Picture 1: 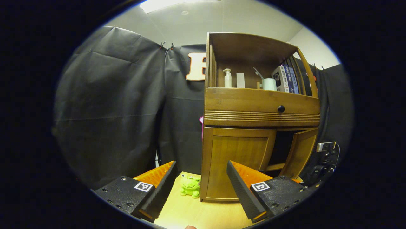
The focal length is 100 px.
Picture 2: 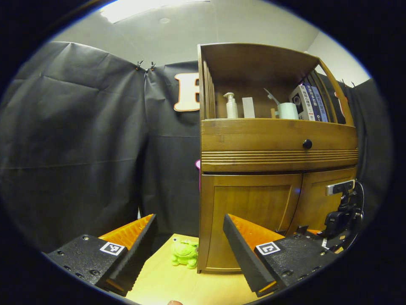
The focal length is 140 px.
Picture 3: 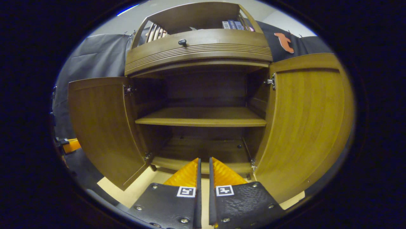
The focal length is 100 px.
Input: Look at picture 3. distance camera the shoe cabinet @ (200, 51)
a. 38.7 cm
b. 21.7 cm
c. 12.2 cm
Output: b
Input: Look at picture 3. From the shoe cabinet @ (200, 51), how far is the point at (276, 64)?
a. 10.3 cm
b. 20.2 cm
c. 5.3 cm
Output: b
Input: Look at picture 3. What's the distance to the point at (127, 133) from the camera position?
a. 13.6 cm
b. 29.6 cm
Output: b
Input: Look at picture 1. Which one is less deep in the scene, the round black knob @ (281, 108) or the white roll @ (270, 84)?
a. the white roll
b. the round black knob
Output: b
